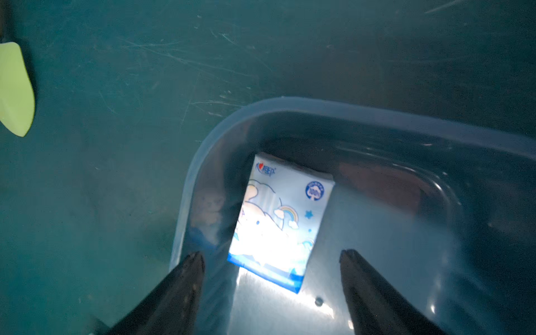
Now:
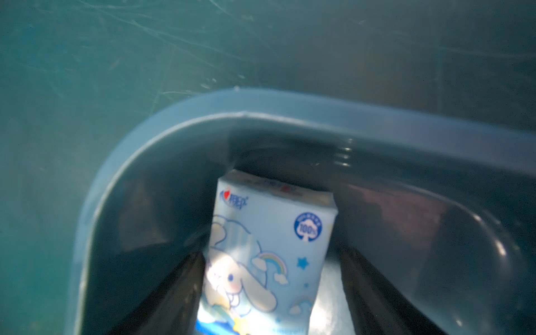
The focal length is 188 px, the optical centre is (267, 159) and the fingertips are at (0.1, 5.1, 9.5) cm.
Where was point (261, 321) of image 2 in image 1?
[276, 254]
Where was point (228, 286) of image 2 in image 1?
[255, 228]
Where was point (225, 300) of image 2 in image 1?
[252, 238]
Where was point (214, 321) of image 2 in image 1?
[242, 254]
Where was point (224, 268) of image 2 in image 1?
[253, 216]
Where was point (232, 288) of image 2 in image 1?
[258, 229]
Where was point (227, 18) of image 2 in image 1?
[236, 48]
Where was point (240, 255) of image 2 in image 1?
[266, 207]
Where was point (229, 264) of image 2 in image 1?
[257, 213]
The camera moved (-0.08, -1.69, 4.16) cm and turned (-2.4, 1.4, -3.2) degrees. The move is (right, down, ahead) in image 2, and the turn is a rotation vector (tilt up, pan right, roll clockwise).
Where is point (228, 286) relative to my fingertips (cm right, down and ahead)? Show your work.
Same point in image 1: (255, 228)
Lens distortion: small
Corrected for the turn = (255, 228) rotated by (2.4, -1.4, 3.2) degrees = (247, 218)
Parallax in y = 218 − 286 = -68 px
Pixels from centre = 218 − 159 = 59 px
Depth = (focal length × move down − pixels from centre × move ahead) / parallax = (188 × (-1.69) − 59 × 4.16) / (-68) = (-317.72 − 245.44) / (-68) = -563.16 / (-68) = 8.3 cm
Right of the camera ≈ -1.7 cm
Down from the camera ≈ 5.2 cm
From the fingertips = (right, down, depth) − fingertips = (-1.7, 5.2, 8.3) − (0.1, 5.1, 9.5) = (-1.8, 0.1, -1.2) cm
If I closed now, would that point be between the fingertips? yes
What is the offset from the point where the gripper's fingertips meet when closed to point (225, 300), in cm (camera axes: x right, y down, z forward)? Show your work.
Same point in image 1: (252, 238)
Lens distortion: small
Corrected for the turn = (252, 238) rotated by (2.4, -1.4, 3.2) degrees = (244, 228)
Parallax in y = 228 − 300 = -72 px
Pixels from centre = 228 − 159 = 69 px
Depth = (focal length × move down − pixels from centre × move ahead) / parallax = (188 × (-1.69) − 69 × 4.16) / (-72) = (-317.72 − 287.04) / (-72) = -604.76 / (-72) = 8.4 cm
Right of the camera ≈ -1.9 cm
Down from the camera ≈ 5.9 cm
From the fingertips = (right, down, depth) − fingertips = (-1.9, 5.9, 8.4) − (0.1, 5.1, 9.5) = (-2.0, 0.8, -1.1) cm
If I closed now, would that point be between the fingertips? yes
